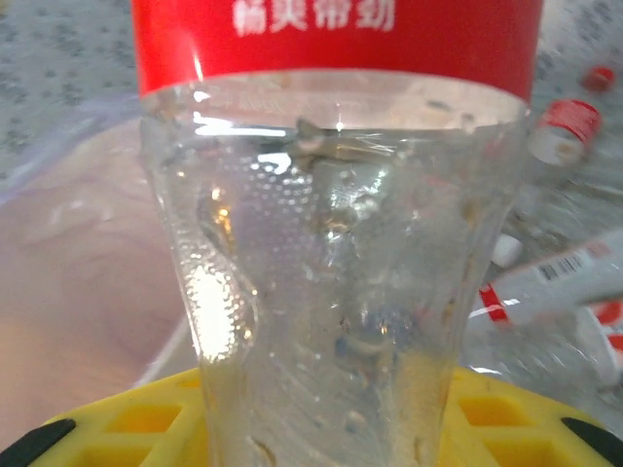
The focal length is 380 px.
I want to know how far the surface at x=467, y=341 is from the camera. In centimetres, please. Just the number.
39.5
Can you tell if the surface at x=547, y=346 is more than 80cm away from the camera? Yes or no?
no
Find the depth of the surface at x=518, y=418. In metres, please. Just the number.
0.062
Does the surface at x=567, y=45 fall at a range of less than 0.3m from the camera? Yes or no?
no
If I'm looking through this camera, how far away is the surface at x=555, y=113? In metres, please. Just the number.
0.437
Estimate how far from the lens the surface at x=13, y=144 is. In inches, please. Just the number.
24.0
